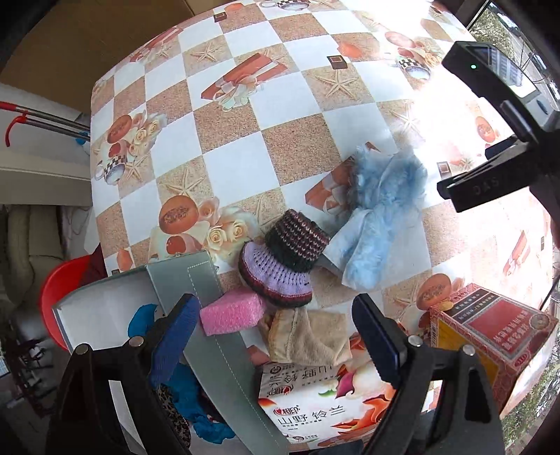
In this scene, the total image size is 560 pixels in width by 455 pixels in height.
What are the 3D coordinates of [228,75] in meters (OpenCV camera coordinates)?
(-0.056, -0.196, 0.200)

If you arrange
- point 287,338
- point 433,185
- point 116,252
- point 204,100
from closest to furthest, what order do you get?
point 287,338, point 433,185, point 204,100, point 116,252

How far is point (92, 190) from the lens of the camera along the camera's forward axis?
0.233 metres

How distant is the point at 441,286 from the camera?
0.613 ft

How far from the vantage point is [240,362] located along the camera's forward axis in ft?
0.611

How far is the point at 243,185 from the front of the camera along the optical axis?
0.680 ft

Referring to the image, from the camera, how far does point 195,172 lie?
8.36 inches

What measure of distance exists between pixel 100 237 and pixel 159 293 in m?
0.217

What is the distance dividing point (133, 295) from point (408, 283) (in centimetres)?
32.7

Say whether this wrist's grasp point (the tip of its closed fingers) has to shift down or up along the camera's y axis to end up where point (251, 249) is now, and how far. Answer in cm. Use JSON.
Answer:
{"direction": "up", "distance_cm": 2.6}

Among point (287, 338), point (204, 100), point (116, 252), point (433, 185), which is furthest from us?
point (116, 252)

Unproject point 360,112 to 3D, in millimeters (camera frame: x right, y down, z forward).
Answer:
(91, -134, 187)

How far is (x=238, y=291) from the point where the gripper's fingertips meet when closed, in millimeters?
68

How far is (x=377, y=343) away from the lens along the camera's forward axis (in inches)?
2.97

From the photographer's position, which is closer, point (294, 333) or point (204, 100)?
point (294, 333)

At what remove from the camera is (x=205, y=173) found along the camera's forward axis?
0.693 feet

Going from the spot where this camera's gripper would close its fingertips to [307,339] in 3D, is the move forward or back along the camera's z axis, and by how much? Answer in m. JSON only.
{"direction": "forward", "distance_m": 0.022}

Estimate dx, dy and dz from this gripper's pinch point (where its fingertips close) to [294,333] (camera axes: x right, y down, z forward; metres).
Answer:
(0.016, 0.041, 0.029)

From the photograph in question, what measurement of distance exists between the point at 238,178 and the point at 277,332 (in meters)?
0.149

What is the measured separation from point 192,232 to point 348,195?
0.534 ft

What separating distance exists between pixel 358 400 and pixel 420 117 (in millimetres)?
301

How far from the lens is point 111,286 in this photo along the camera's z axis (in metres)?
0.233

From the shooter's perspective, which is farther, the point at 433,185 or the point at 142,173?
the point at 142,173

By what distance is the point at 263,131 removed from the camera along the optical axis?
0.201m

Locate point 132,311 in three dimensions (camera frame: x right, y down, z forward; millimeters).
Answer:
(-192, 98, 232)

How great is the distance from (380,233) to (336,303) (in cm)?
8.5
